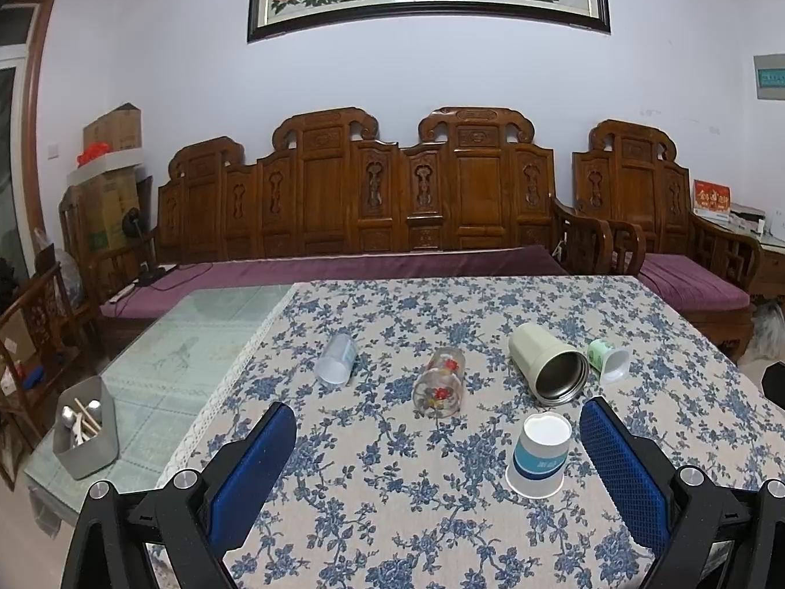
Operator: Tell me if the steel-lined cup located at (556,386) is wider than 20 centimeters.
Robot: No
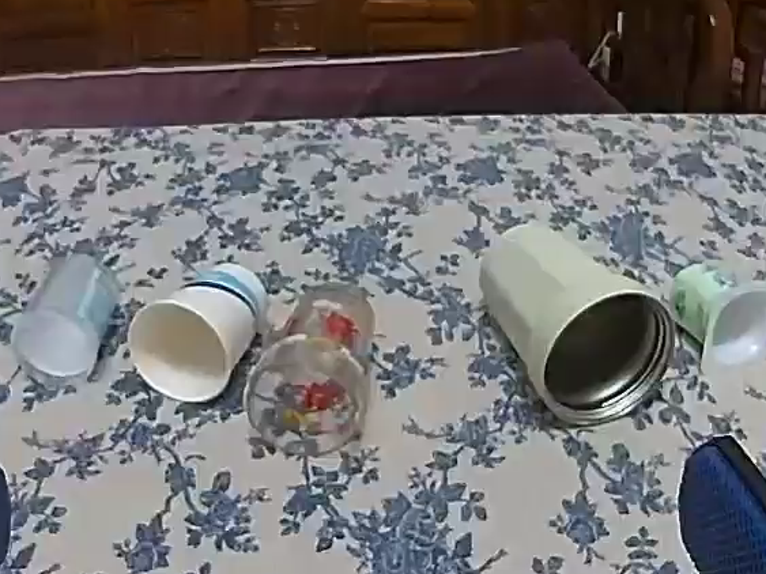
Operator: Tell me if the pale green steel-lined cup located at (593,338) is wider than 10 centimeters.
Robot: No
